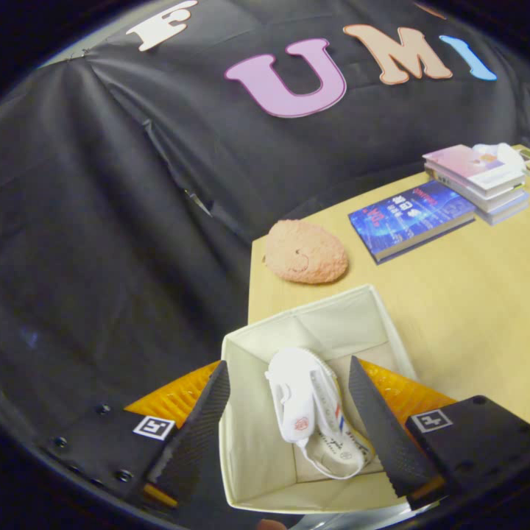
Input: is the fuzzy peach plush thinner than 130 mm across
(Y/N)
Output: N
Input: Distance from camera: which is greater, the blue book or the wooden table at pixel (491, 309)? Answer in a sentence.
Output: Looking at the blue book and the wooden table, the one further back is the blue book.
Input: How distant is the fuzzy peach plush at pixel (305, 252) from the wooden table in millimetres? No need to be exact. Answer in a sentence.
Output: The segment joining the wooden table and the fuzzy peach plush has a length of 351 mm.
Input: What's the camera depth reading for the fuzzy peach plush in millimetres? No need to be exact. Answer in a sentence.
Output: The range from the camera to the fuzzy peach plush is 444 mm.
